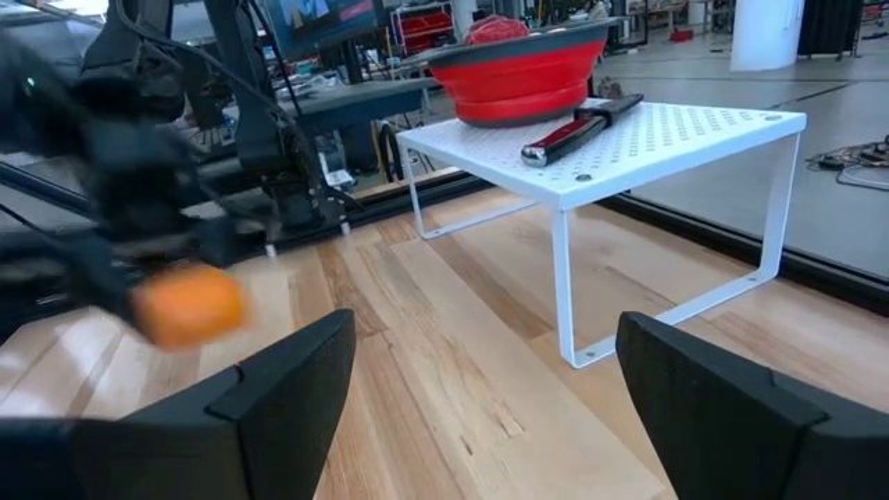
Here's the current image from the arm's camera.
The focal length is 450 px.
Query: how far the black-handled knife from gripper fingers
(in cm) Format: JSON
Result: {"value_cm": 30.8}
